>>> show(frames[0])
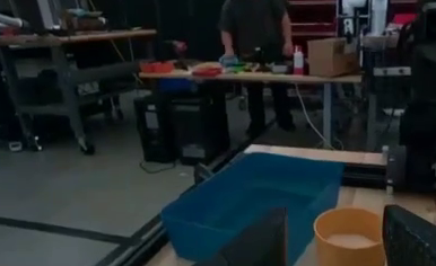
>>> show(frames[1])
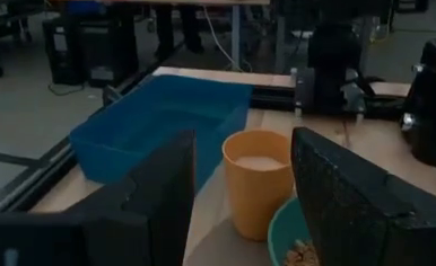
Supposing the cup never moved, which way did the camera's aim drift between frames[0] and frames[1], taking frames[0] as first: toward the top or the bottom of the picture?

The bottom.

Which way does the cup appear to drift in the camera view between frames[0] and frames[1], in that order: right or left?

Left.

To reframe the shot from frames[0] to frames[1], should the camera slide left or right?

Right.

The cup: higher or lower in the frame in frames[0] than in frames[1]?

Lower.

